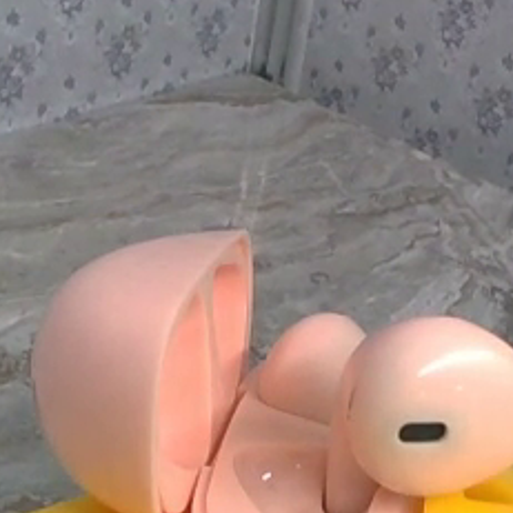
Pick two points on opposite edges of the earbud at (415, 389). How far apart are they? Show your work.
Real size ≈ 1.4 cm
Opposite edges: (399, 325), (441, 493)
Apparent size = √((441 − 399)² + (493 − 325)²) = 173 px
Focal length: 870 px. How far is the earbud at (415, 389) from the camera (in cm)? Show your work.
Distance = focal length × real size / apparent size = 870 × 1.4 / 173 = 7.0 cm
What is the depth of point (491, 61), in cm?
79.7
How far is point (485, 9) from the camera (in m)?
0.786
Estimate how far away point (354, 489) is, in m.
0.077
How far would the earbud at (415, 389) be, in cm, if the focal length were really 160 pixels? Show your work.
Distance = focal length × real size / apparent size = 160 × 1.4 / 173 = 1.3 cm
